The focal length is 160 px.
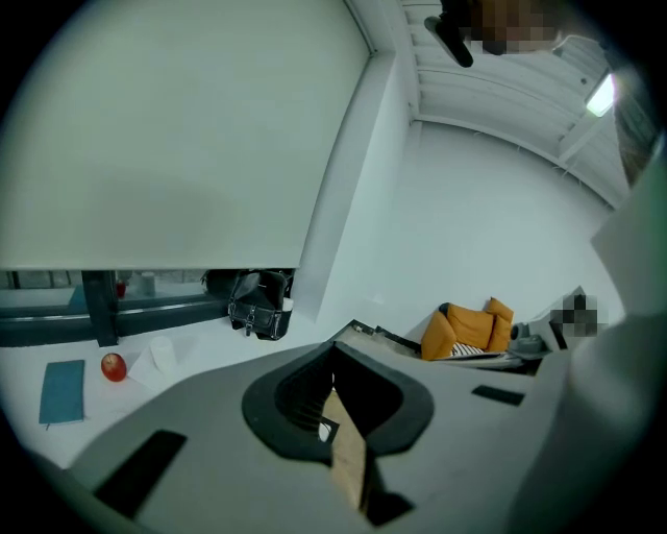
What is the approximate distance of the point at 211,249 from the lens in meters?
0.447

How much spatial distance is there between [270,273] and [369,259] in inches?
37.74

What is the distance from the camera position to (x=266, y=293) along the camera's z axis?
2.183 feet

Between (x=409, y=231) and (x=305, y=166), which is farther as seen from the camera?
(x=409, y=231)

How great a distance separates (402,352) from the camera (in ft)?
4.968

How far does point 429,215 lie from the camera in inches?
57.99

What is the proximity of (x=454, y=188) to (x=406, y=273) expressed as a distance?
1091 mm

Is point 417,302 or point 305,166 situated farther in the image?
point 417,302

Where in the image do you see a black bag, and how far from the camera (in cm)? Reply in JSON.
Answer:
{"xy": [258, 304], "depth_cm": 62.2}

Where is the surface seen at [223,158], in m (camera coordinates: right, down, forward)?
(-0.341, -0.341, 0.373)

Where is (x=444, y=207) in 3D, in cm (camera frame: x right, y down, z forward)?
(117.9, -63.7, 140.4)

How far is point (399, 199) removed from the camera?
158.8 centimetres

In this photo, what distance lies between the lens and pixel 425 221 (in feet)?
4.900

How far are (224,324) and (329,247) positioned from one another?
64.7 centimetres

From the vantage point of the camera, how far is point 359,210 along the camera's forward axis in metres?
0.893

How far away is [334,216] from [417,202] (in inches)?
47.77

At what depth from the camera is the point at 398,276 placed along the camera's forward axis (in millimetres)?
1630

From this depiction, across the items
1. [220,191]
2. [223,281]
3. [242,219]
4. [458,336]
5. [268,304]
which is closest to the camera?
[220,191]
